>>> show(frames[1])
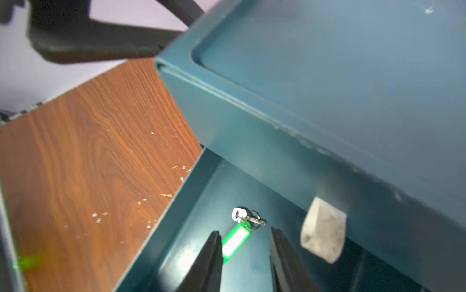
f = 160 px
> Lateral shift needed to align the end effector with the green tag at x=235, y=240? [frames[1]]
Left 0.1 cm.
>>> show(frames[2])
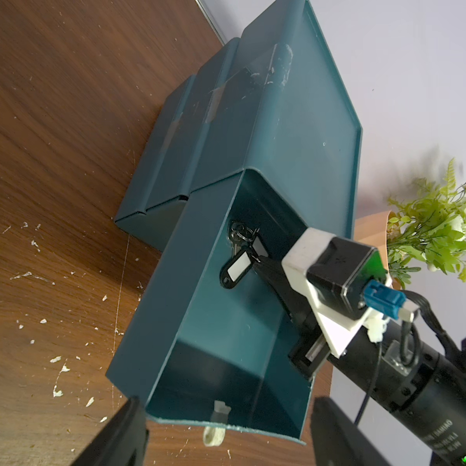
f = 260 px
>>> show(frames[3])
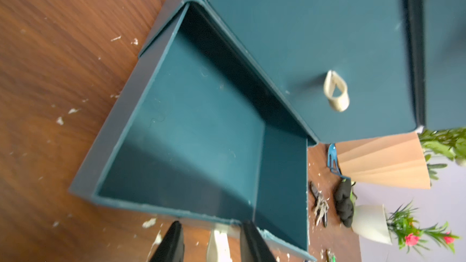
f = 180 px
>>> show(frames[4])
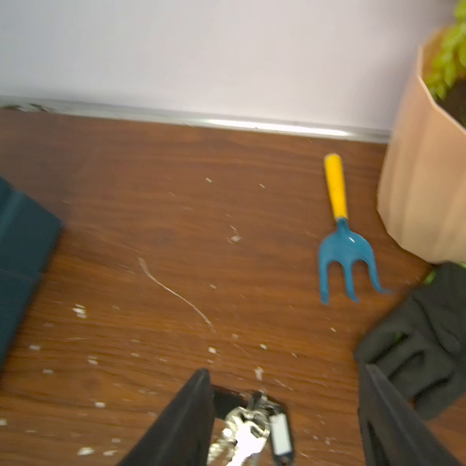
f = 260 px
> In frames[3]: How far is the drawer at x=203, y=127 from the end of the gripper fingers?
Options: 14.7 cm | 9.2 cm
9.2 cm
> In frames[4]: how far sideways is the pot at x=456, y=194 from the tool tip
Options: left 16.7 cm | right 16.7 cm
right 16.7 cm
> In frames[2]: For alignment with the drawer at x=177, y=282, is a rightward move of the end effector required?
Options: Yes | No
No
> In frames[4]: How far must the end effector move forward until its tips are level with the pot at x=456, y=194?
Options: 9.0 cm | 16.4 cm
16.4 cm
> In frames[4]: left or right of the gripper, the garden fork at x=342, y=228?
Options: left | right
right
